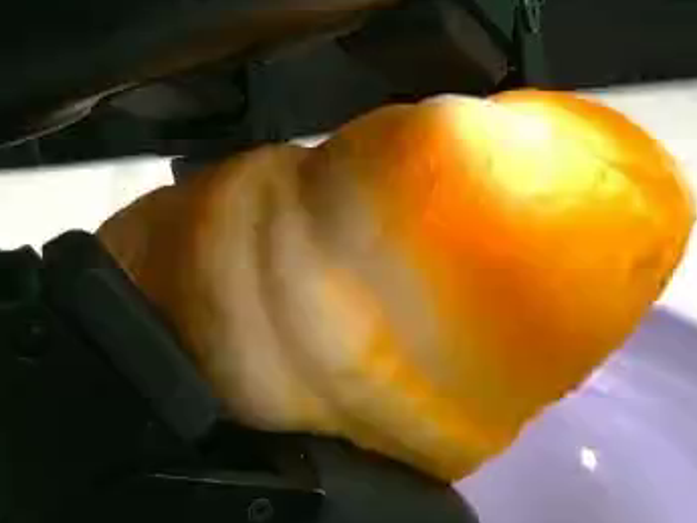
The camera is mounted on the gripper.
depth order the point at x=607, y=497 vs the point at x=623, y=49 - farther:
The point at x=623, y=49
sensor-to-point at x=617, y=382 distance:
0.25 m
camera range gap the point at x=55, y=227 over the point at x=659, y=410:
0.15 m
